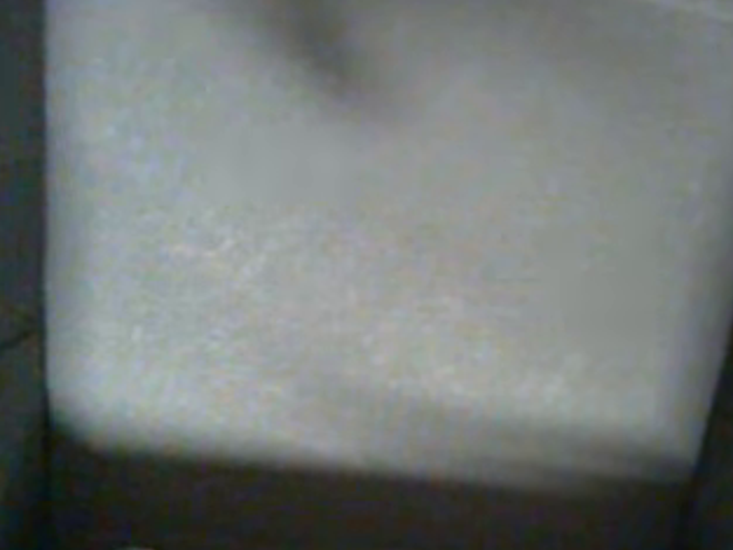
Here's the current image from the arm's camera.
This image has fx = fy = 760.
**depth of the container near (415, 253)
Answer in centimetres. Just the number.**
19.2

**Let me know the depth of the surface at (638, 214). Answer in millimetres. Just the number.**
186

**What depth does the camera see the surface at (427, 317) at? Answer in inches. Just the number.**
7.7

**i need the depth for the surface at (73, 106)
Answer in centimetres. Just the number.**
18.9

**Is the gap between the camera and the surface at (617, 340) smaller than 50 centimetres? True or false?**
True

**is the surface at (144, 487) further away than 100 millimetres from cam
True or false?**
True

